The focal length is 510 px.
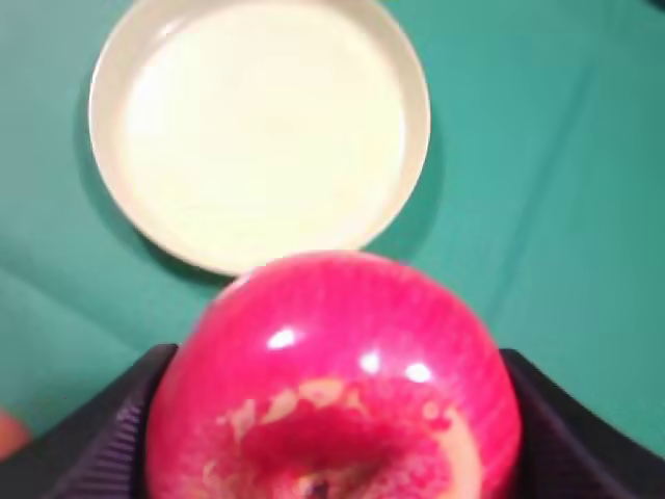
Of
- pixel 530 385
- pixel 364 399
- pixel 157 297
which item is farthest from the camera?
pixel 157 297

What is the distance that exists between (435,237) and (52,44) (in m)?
0.229

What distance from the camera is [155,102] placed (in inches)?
10.64

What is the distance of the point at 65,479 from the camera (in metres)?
0.069

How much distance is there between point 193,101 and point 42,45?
86 millimetres

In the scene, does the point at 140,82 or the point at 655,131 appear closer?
the point at 140,82

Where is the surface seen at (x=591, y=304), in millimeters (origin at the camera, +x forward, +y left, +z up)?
(277, -140, -34)

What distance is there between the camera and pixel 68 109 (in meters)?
0.269

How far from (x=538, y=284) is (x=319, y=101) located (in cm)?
15.4

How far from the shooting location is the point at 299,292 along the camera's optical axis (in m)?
0.083

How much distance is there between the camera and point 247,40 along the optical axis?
0.927 ft

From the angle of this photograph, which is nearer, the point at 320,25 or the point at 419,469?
the point at 419,469

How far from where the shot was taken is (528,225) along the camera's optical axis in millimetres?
282

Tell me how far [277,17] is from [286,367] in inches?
10.07

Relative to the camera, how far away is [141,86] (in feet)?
0.889

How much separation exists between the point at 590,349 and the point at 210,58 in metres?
0.255

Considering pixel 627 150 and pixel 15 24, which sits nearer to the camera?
pixel 15 24

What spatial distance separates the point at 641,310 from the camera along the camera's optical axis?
0.916 feet

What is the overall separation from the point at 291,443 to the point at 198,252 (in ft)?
0.609

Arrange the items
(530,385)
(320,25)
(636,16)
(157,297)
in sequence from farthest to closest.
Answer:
(636,16) → (320,25) → (157,297) → (530,385)

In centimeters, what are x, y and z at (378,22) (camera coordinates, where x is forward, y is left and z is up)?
(28.9, -2.7, 12.3)

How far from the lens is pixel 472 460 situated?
0.254 ft

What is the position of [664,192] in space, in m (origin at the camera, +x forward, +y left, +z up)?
(0.294, -0.189, 0.027)
